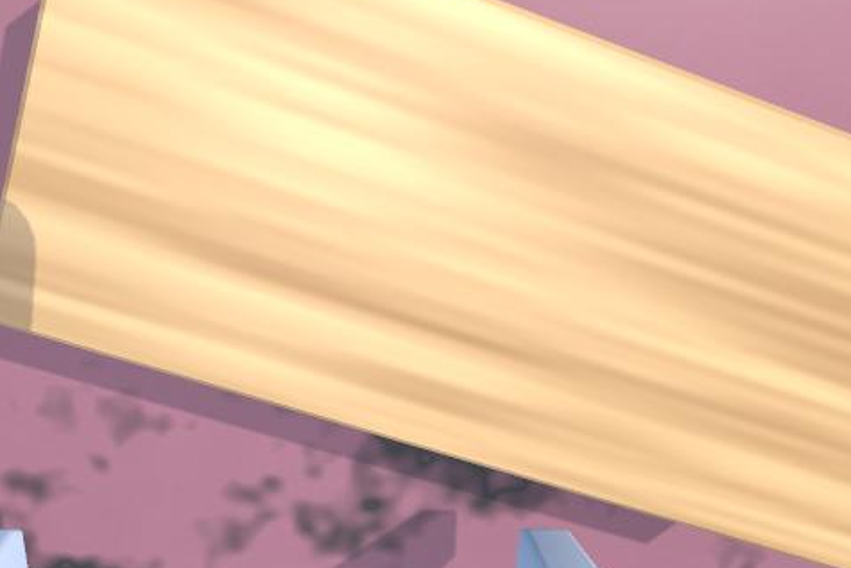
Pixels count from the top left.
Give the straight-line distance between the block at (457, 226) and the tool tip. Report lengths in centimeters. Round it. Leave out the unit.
6
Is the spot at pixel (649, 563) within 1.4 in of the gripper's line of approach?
no
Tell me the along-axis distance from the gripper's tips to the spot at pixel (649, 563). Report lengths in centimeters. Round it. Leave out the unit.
2
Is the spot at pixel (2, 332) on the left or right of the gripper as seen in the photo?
left
